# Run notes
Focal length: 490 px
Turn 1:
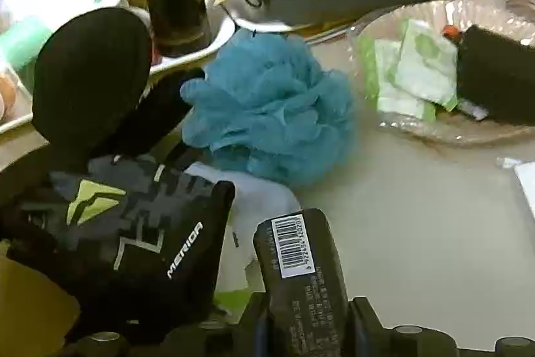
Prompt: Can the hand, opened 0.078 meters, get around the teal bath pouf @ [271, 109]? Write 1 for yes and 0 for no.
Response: 0

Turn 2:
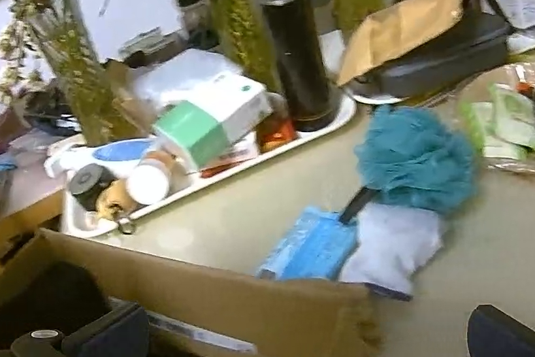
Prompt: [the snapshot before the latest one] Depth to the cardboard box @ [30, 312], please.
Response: 0.27 meters

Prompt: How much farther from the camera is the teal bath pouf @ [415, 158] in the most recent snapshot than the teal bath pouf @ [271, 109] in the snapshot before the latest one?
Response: 0.14 meters

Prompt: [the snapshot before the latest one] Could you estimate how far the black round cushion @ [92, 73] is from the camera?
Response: 0.32 meters

